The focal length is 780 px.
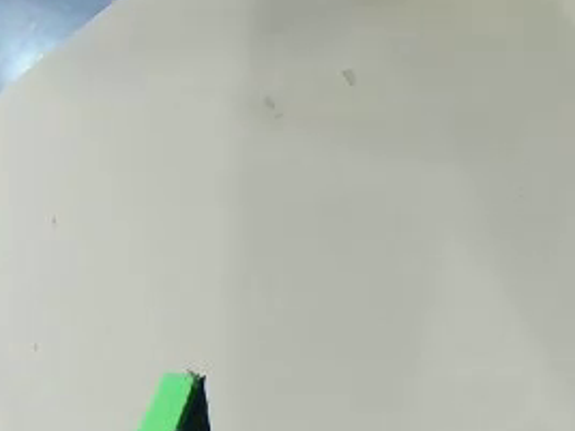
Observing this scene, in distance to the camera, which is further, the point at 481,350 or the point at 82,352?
the point at 82,352

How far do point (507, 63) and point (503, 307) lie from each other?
14.9cm

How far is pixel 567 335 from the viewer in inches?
15.96

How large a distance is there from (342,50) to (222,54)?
0.298ft

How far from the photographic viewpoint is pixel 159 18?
571 millimetres

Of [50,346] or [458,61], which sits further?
[50,346]

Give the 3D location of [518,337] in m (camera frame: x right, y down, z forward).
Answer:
(0.128, 0.069, 0.416)

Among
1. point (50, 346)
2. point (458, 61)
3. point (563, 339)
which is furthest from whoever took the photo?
point (50, 346)

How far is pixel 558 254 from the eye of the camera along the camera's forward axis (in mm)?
418

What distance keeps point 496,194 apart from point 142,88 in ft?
0.888

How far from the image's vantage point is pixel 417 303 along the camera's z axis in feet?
1.456

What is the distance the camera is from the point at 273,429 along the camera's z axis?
1.506ft

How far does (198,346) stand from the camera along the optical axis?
1.615ft

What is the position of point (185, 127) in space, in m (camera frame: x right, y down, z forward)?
(-0.071, -0.061, 0.537)

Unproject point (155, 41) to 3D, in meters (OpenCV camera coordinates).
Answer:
(-0.099, -0.129, 0.566)

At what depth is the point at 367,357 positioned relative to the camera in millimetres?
448

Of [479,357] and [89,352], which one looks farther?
[89,352]

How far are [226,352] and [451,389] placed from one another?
5.66 inches

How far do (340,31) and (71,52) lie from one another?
229 mm

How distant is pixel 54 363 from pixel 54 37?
4.867 ft

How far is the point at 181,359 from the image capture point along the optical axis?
1.625 feet

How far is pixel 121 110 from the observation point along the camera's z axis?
1.849 feet

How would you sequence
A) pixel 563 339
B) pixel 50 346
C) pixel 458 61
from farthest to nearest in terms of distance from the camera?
pixel 50 346
pixel 458 61
pixel 563 339
